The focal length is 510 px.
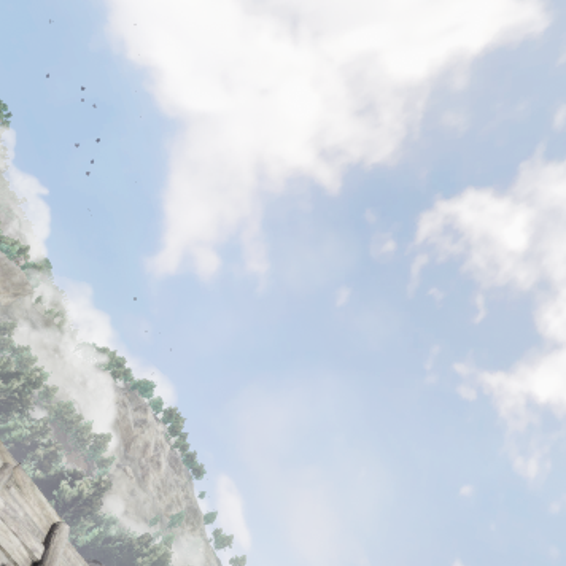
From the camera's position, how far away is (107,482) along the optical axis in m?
71.2

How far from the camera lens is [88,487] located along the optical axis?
69.7 metres

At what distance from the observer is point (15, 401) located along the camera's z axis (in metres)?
79.6

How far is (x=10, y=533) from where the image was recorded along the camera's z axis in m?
11.2

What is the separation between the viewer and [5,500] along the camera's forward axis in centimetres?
1201

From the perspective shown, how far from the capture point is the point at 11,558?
35.5ft

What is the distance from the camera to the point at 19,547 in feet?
36.9
